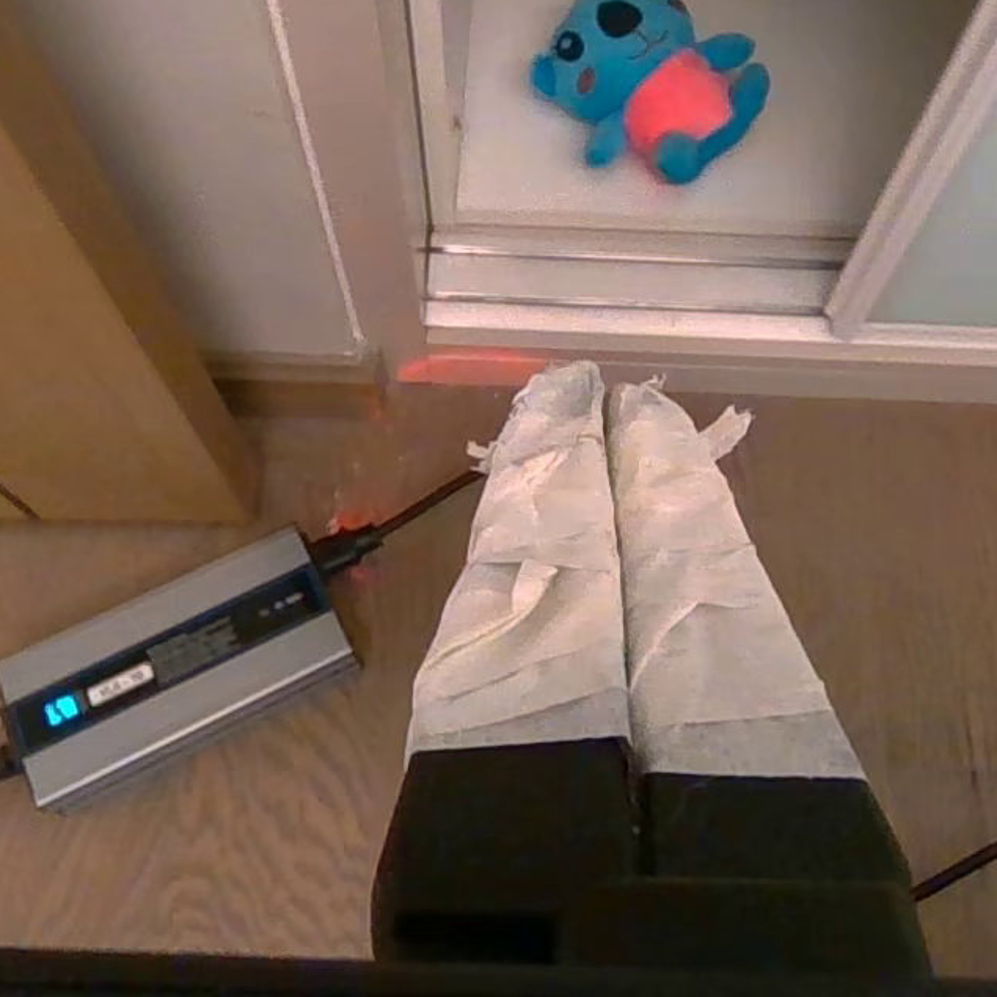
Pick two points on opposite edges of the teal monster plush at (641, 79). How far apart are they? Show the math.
Physical span ≈ 16.3 cm
Edges: (565, 18), (728, 149)
Span in the image = √((728 - 565)² + (149 - 18)²) = 209 px
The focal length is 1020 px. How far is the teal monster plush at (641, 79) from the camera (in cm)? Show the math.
Depth = focal length · physical span / span in the image = 1020 · 16.3 / 209 = 79.6 cm
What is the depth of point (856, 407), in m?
0.816
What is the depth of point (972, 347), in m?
0.765
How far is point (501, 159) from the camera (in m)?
0.822
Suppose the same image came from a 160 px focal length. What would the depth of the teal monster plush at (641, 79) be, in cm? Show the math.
Depth = focal length · physical span / span in the image = 160 · 16.3 / 209 = 12.5 cm
